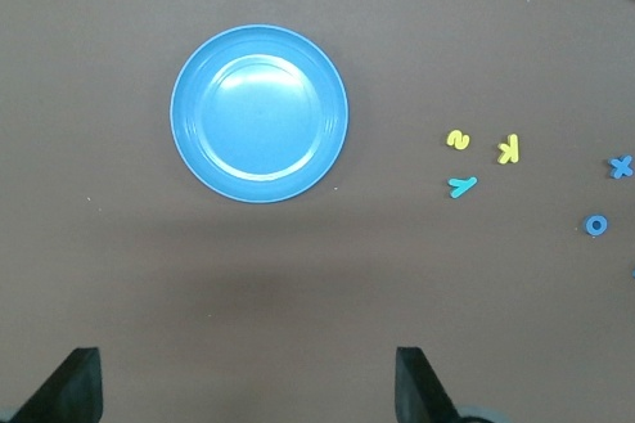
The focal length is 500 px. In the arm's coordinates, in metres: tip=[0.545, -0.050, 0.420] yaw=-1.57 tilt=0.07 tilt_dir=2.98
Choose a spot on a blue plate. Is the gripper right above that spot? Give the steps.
Blue plate: at (259, 113)
Spot straight below the gripper: (276, 167)
Offset right in the picture ≈ -0.019 m
Offset up in the picture ≈ 0.062 m
Picture right, in the arm's axes = (cos(yaw), sin(yaw)) = (cos(-1.57), sin(-1.57)) = (0.001, -1.000)
Picture up, in the arm's axes = (-sin(yaw), cos(yaw)) = (1.000, 0.001)
Move = offset right · picture right + offset up · picture up = -0.019 · (0.001, -1.000) + 0.062 · (1.000, 0.001) = (0.062, 0.019) m
Target = tip + move = (0.545, -0.050) + (0.062, 0.019) = (0.607, -0.031) m
Length of the move = √(0.062² + 0.019²) = 0.065 m
Lined up (within 0.02 m)? 0.065 ≥ 0.02, so no
